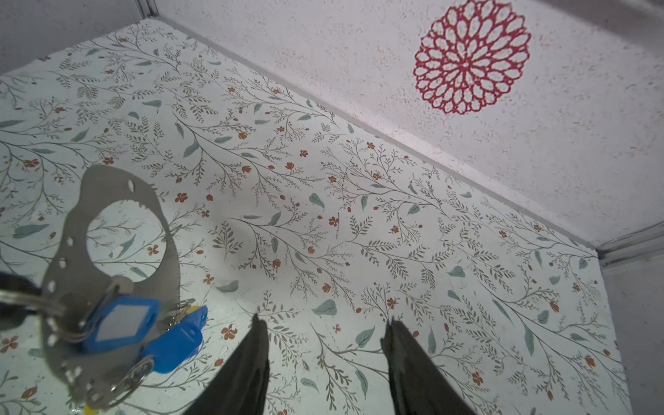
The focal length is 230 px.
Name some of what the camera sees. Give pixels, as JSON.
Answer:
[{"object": "keyring", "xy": [104, 183]}, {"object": "keys", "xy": [122, 323]}]

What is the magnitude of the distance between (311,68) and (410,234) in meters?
0.40

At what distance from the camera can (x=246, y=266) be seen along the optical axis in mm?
321

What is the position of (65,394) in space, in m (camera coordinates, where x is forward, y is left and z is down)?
(0.228, 0.260, 0.178)

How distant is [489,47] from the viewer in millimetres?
372

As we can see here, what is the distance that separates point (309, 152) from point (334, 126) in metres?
0.09

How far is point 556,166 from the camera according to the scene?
444 mm

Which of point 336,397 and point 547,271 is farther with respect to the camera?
point 547,271

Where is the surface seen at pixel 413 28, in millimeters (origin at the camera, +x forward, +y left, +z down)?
(397, -144, -278)

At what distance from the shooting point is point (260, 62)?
57.0cm

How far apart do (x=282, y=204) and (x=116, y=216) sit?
8.85 inches

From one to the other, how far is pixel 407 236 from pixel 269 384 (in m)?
0.28

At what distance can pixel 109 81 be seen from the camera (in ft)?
1.44

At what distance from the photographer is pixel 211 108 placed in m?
0.45

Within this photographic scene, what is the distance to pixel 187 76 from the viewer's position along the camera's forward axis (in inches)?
19.07

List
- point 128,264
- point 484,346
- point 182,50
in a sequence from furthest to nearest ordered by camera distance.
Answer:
1. point 182,50
2. point 484,346
3. point 128,264

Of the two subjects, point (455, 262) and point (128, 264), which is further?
point (455, 262)

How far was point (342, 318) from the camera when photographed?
0.31 meters
